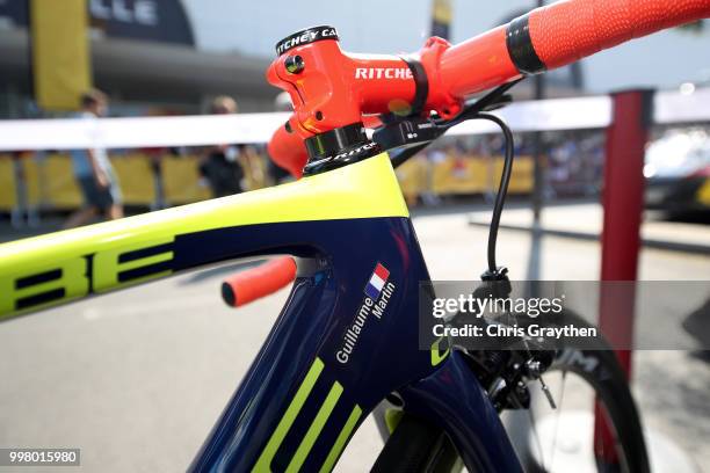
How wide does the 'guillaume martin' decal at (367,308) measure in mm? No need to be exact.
19 millimetres.
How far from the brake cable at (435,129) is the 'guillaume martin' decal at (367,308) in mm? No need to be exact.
174 millimetres.
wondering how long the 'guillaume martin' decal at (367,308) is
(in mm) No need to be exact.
83 millimetres.
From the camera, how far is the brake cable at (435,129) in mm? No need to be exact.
582 millimetres.
